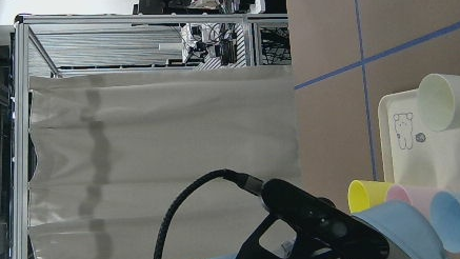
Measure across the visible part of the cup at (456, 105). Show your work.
Physical size ≈ 6.7 cm
Edge pixels: (456, 76), (456, 127)
Apparent size = 127 - 76 = 51 px
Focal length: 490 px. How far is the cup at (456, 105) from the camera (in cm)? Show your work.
Distance = focal length * physical size / apparent size = 490 * 6.7 / 51 = 64.4 cm
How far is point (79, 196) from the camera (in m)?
1.884
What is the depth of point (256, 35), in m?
2.052
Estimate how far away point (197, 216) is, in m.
1.880
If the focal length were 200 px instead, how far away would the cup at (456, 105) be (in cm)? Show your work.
Distance = focal length * physical size / apparent size = 200 * 6.7 / 51 = 26.3 cm
